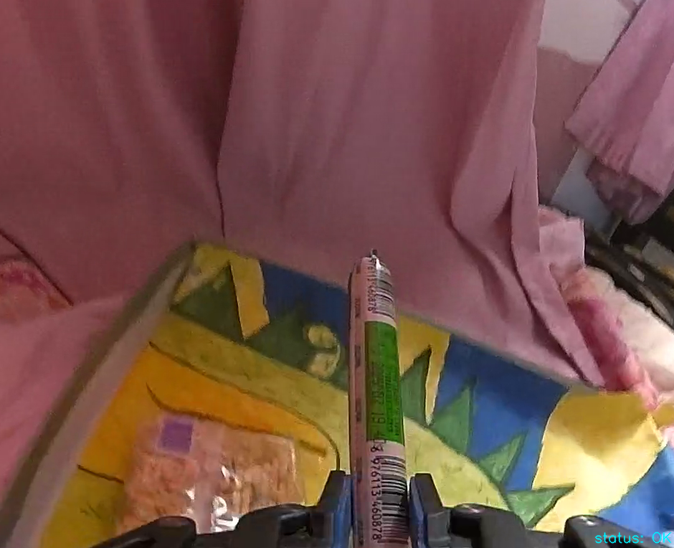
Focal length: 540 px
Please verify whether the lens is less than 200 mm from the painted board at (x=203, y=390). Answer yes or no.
No.
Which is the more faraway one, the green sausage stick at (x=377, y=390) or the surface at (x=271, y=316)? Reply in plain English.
That would be the surface at (x=271, y=316).
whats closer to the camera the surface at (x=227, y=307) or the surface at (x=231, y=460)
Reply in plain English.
It's the surface at (x=231, y=460).
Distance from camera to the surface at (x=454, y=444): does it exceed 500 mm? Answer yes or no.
No.
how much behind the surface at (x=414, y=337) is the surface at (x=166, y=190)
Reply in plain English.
Roughly 68 mm.
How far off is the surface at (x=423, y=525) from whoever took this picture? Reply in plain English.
Looks like 103 mm.
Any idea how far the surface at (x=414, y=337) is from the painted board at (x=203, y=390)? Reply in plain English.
That's roughly 141 mm.
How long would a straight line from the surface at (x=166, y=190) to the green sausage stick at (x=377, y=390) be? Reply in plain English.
Just about 308 mm.
